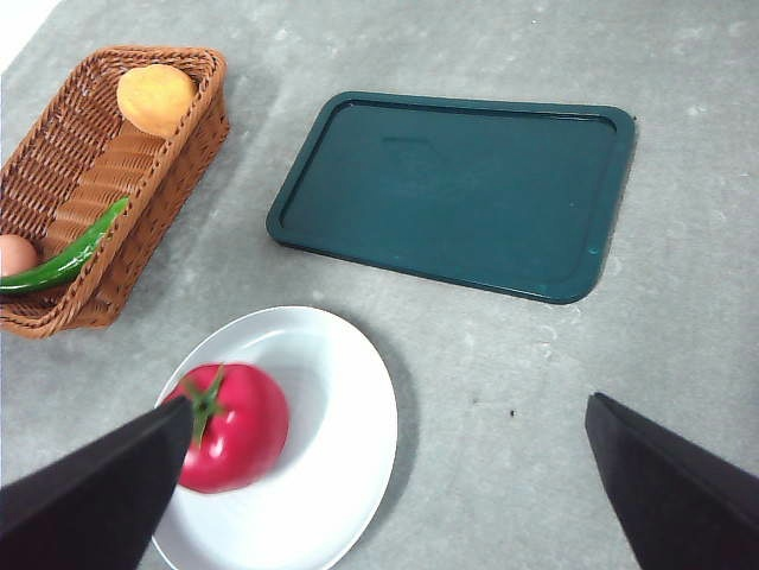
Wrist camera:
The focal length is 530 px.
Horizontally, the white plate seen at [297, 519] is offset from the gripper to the left.
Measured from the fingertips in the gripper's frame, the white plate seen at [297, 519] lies 5.8 cm to the left, 18.5 cm down and 15.4 cm forward.
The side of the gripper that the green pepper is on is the left.
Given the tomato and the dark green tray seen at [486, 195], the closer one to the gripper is the tomato.
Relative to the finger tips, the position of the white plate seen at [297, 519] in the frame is lower.
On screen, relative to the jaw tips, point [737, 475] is lower.
